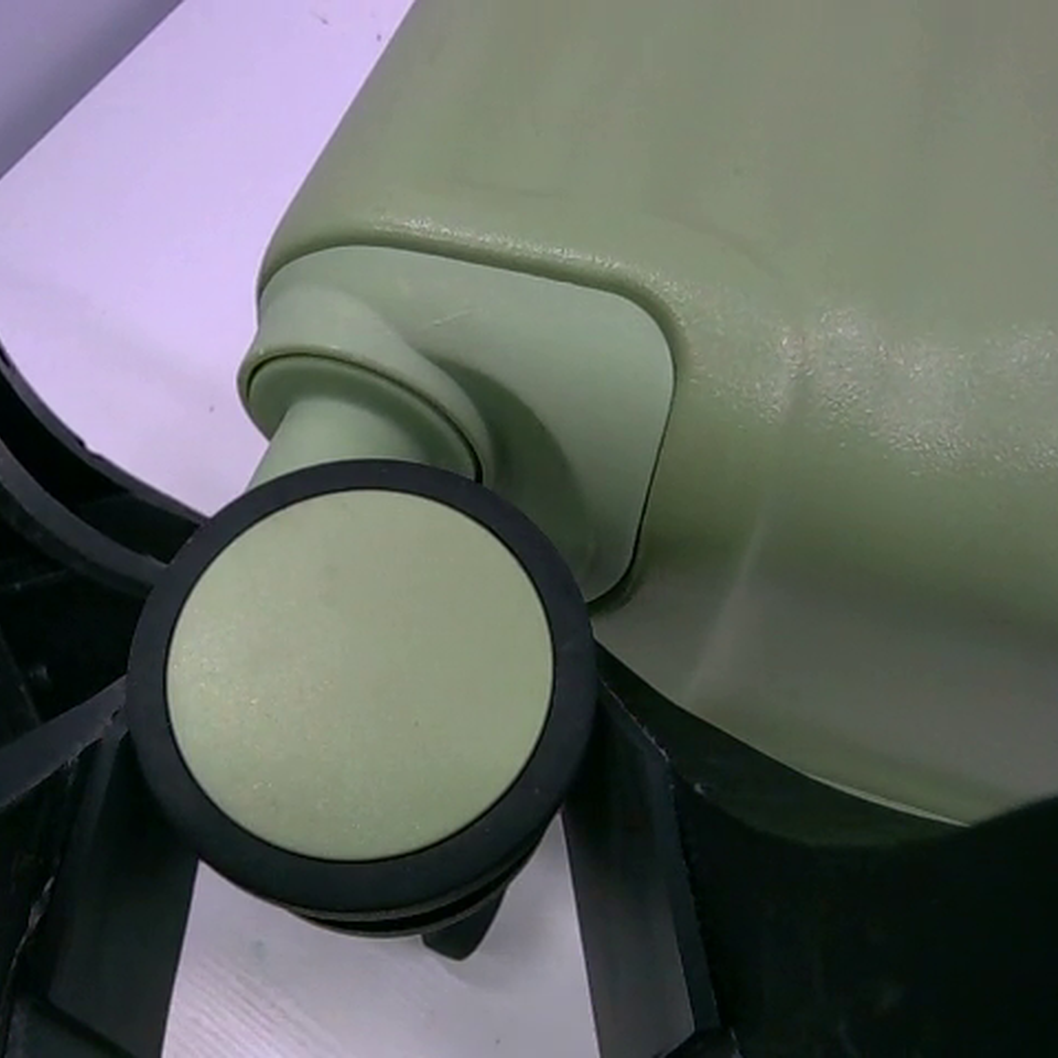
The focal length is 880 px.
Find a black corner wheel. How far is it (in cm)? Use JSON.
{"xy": [364, 682], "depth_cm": 9.7}
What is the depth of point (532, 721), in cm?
9.5
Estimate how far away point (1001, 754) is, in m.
0.147
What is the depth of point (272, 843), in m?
0.090
